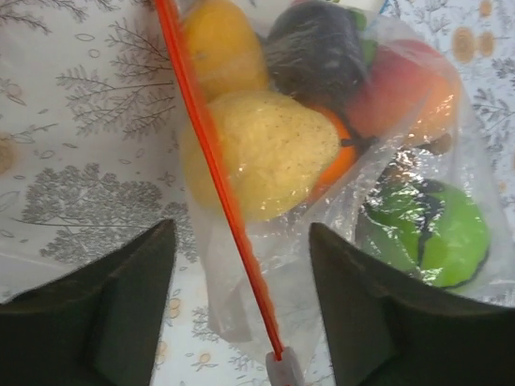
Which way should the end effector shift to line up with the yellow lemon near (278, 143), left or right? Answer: right
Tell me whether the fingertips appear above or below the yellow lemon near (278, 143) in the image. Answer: Below
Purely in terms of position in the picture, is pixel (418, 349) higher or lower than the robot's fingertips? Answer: Lower
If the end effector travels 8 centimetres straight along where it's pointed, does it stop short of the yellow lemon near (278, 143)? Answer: Nope
